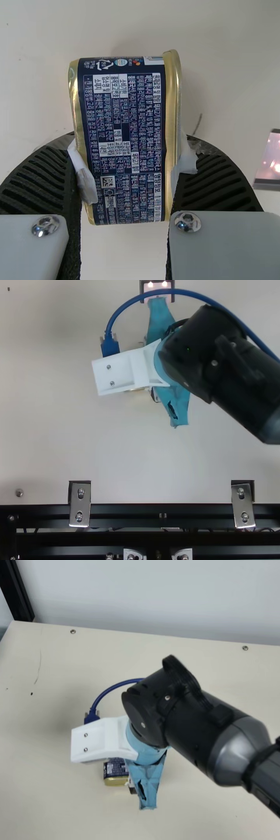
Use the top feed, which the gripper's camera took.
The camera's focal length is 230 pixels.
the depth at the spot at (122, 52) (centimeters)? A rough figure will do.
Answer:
Around 16 cm.
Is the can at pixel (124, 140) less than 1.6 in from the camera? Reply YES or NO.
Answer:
NO.
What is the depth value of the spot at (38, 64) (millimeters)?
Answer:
That's 155 mm.
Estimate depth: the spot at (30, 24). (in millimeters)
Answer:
Looks like 146 mm.
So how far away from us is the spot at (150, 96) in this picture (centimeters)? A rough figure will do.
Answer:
Roughly 9 cm.
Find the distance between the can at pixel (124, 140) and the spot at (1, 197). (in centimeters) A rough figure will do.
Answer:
I get 5 cm.
